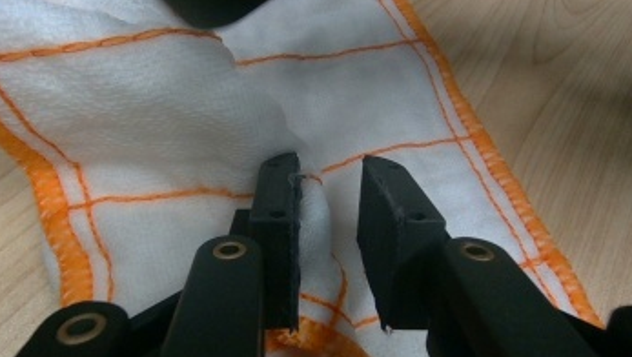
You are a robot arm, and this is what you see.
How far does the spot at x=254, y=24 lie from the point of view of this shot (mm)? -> It's about 160mm away.
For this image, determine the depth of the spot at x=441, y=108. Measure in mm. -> 151mm from the camera.
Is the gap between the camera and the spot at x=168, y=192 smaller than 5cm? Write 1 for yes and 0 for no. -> 0
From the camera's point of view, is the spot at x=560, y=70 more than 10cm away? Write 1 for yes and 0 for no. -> 1
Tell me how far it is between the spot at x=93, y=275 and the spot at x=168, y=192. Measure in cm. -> ~2.6cm
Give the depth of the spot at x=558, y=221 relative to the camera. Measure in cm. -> Estimated at 13.4cm.
